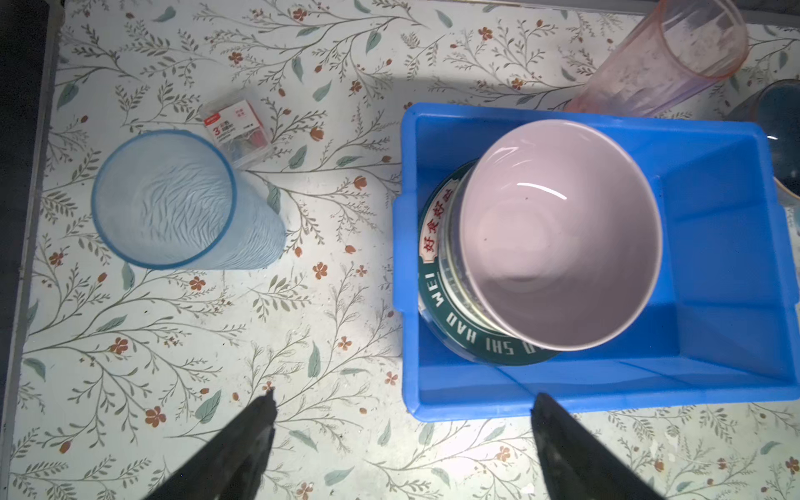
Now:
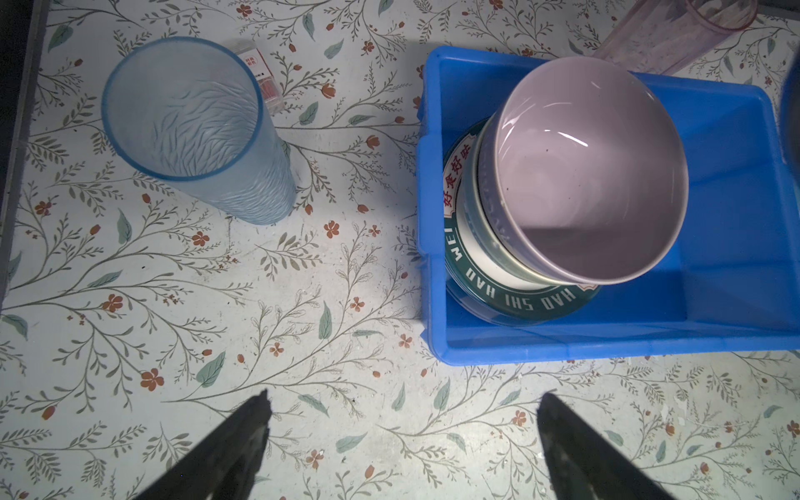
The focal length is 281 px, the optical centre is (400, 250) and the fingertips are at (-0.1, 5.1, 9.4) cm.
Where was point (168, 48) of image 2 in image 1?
[150, 141]
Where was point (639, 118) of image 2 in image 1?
[613, 177]
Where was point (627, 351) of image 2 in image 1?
[601, 405]
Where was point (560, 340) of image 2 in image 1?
[534, 391]
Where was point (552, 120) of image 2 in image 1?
[528, 174]
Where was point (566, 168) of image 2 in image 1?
[546, 216]
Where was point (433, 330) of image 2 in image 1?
[406, 387]
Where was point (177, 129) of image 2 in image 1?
[166, 198]
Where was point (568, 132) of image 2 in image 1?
[545, 184]
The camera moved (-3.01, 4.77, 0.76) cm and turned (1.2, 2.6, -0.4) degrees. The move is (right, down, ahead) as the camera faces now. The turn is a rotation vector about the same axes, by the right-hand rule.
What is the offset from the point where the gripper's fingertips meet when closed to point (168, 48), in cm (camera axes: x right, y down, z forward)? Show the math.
Same point in image 1: (150, 141)
Lens distortion: small
With the camera's turn undone = (150, 141) rotated by (-1.2, -2.6, 0.4) degrees = (129, 141)
Shift in y = 141 - 48 = 93 px
Pixels from centre = 141 - 250 = -109 px
Depth = (focal length · move down - pixels from centre · move ahead) / shift = (281 · 4.77 - (-109) · 0.76) / 93 = (1340.37 - (-82.84)) / 93 = 1423.21 / 93 = 15.3 cm
Right of the camera ≈ -12.7 cm
Down from the camera ≈ -10.3 cm
From the fingertips = (right, down, depth) - fingertips = (-12.7, -10.3, 15.3) - (-0.1, 5.1, 9.4) = (-12.6, -15.4, 5.9) cm
Is that point where the fingertips would close? no
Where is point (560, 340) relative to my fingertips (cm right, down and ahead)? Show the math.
Same point in image 1: (534, 391)
Lens distortion: small
With the camera's turn undone = (534, 391) rotated by (-1.2, -2.6, 0.4) degrees = (519, 396)
Shift in y = 396 - 340 = 56 px
Pixels from centre = 396 - 250 = 146 px
Depth = (focal length · move down - pixels from centre · move ahead) / shift = (281 · 4.77 - 146 · 0.76) / 56 = (1340.37 - 110.96) / 56 = 1229.41 / 56 = 22.0 cm
Right of the camera ≈ 12.5 cm
Down from the camera ≈ 6.6 cm
From the fingertips = (right, down, depth) - fingertips = (12.5, 6.6, 22.0) - (-0.1, 5.1, 9.4) = (12.6, 1.5, 12.6) cm
Is that point where the fingertips would close? no
